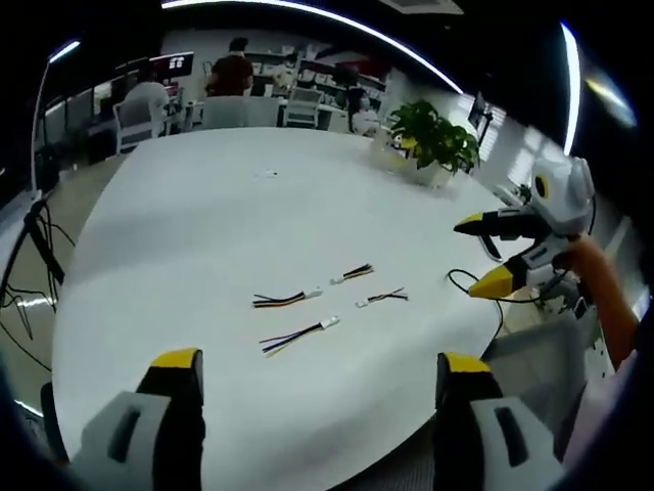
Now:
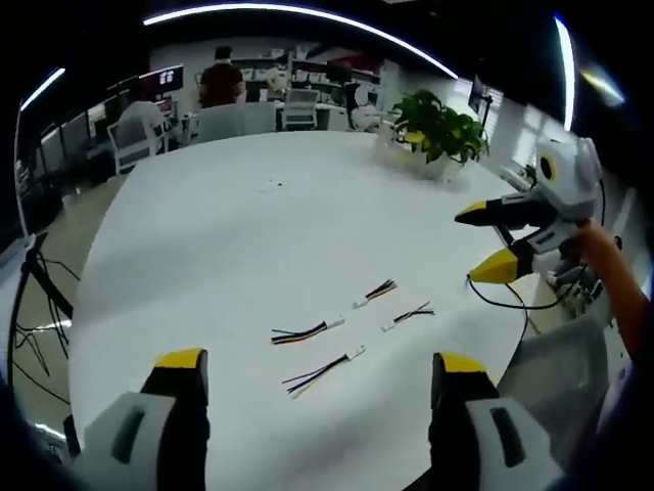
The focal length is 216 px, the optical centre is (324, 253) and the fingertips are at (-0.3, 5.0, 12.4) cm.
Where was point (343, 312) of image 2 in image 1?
[320, 284]
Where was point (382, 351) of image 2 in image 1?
[355, 324]
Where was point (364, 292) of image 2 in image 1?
[342, 271]
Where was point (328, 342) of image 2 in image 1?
[304, 310]
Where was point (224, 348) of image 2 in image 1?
[207, 311]
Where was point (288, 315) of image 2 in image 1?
[270, 283]
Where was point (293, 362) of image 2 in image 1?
[270, 324]
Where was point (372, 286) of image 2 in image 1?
[351, 268]
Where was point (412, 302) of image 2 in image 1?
[387, 286]
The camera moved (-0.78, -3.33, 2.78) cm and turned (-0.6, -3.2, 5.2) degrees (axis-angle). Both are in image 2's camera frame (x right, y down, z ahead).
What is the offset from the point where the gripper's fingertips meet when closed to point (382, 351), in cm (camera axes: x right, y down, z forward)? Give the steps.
Match in image 1: (355, 324)
Lens distortion: too large to triangulate
Depth by eye ≈ 23.4 cm
Right of the camera ≈ 7.0 cm
Down from the camera ≈ 11.8 cm
Offset = (right, down, depth) - fingertips = (7.0, 11.8, 23.4) - (-0.3, 5.0, 12.4) = (7.3, 6.8, 11.0) cm
Between the fingers? no
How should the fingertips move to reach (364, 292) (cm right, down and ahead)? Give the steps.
Match in image 1: (342, 271)
Lens distortion: small
Without the rotation = (342, 271) rotated by (0.6, 3.2, -5.2) degrees = (356, 267)
Disparity in y = 267 - 292 = -25 px
Pixels from centre = 267 - 253 = 14 px
Depth = (focal length · move down - pixels from centre · move ahead) / disparity = (216 · (-3.33) - 14 · 2.78) / (-25) = (-719.28 - 38.92) / (-25) = -758.2 / (-25) = 30.3 cm
Right of the camera ≈ 5.7 cm
Down from the camera ≈ 5.6 cm
Offset = (right, down, depth) - fingertips = (5.7, 5.6, 30.3) - (-0.3, 5.0, 12.4) = (6.0, 0.6, 17.9) cm
Between the fingers? no
